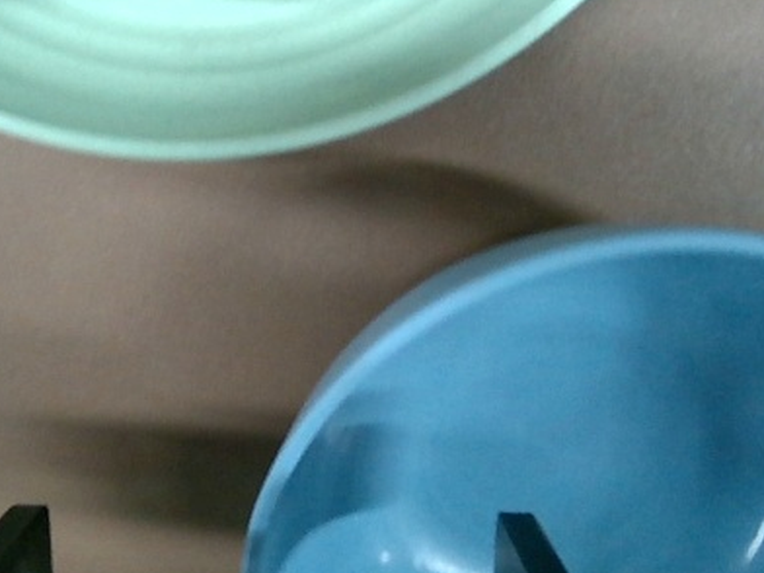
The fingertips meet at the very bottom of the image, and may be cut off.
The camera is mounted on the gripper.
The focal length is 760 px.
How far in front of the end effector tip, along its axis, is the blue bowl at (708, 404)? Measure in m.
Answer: 0.010 meters
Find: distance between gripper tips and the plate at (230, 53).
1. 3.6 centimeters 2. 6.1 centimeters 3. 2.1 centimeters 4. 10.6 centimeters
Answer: 4
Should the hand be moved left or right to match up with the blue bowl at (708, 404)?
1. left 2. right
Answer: 2
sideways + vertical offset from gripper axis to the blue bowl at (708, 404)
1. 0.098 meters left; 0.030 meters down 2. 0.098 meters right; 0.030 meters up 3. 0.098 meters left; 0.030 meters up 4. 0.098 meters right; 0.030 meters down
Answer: 2
